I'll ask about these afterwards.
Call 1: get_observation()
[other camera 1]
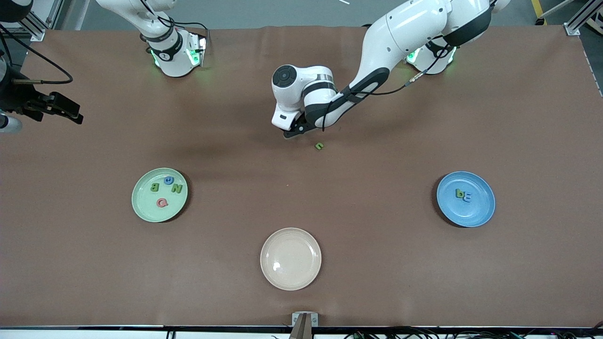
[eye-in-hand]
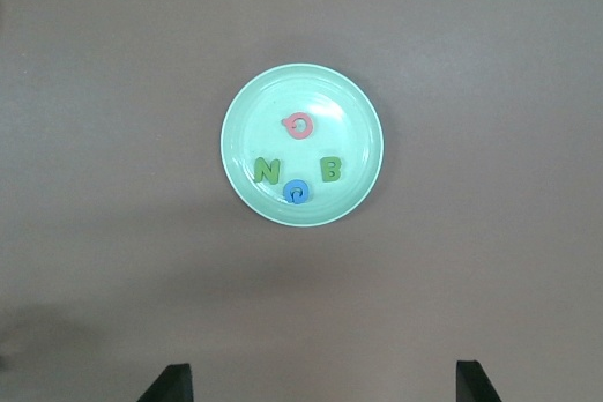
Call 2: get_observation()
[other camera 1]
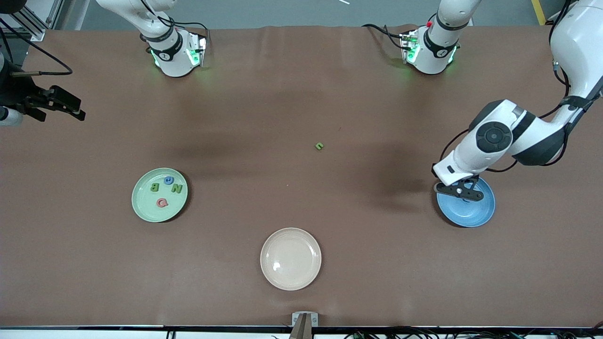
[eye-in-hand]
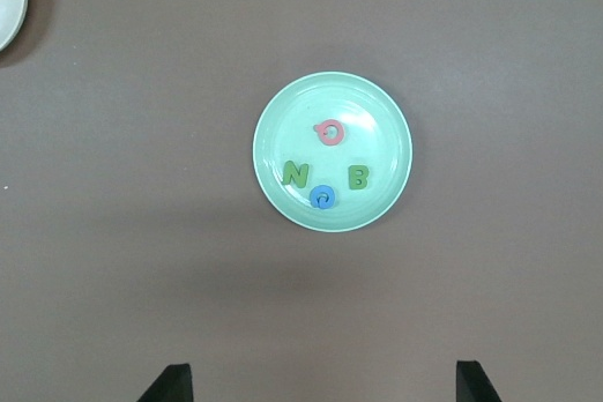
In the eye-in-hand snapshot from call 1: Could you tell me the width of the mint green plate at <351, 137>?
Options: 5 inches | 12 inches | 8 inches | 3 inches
8 inches

